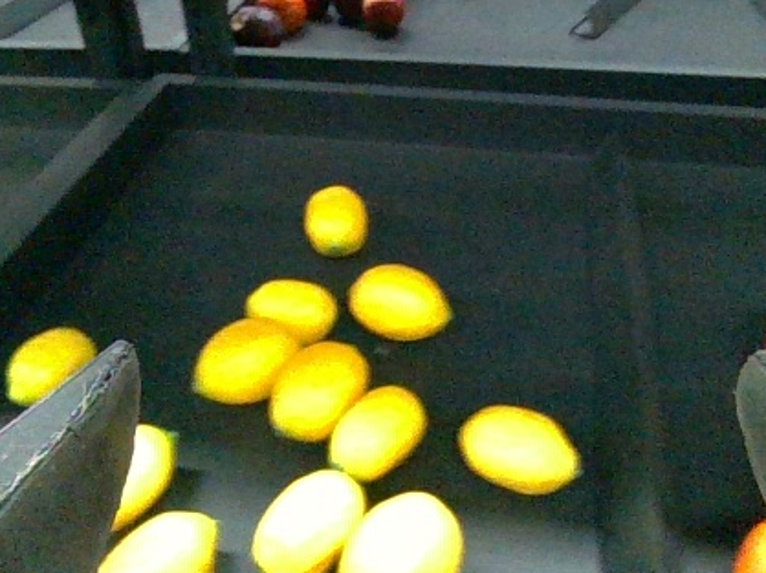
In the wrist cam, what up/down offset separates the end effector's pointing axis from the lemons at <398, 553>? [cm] down by 32
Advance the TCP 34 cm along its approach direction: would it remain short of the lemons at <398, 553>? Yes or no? No.
